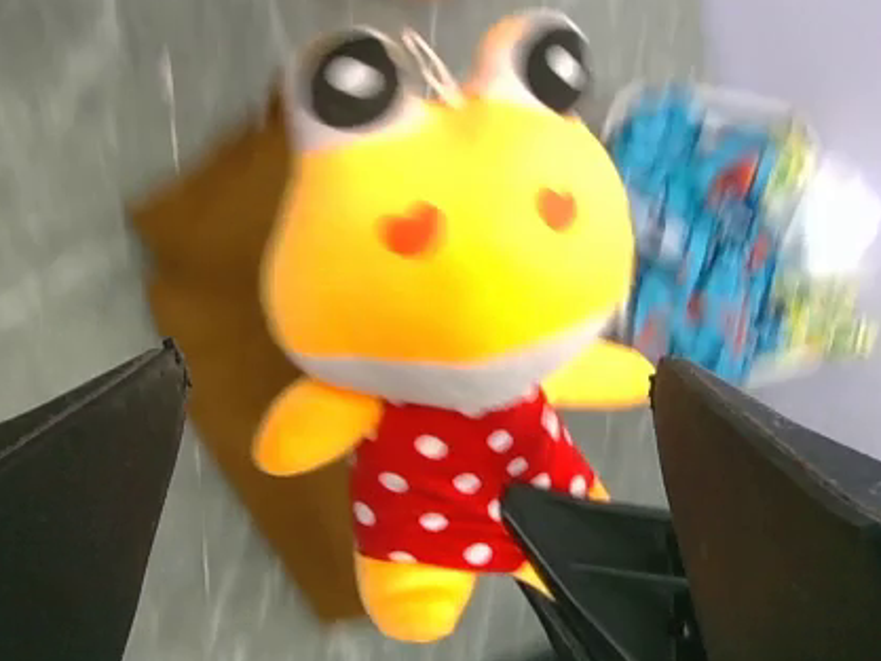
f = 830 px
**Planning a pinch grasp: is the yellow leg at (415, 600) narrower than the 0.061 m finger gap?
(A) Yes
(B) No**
A

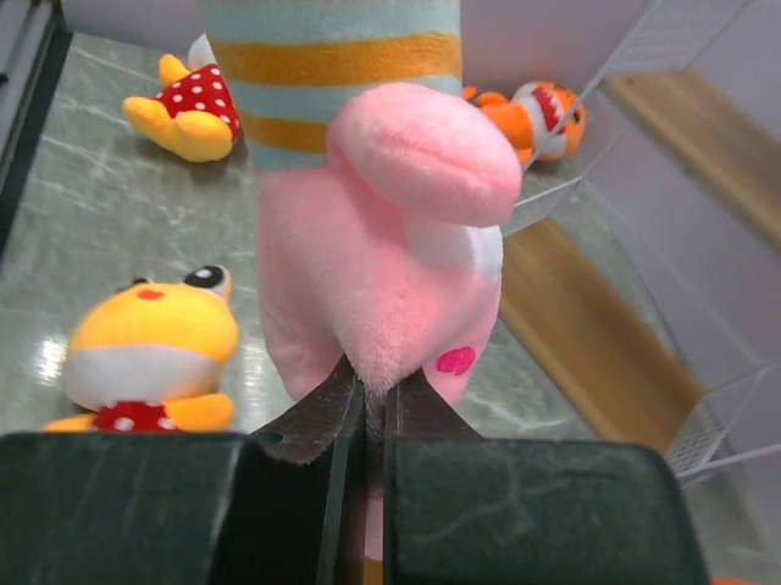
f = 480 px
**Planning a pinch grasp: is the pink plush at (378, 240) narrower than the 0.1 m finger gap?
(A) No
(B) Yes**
B

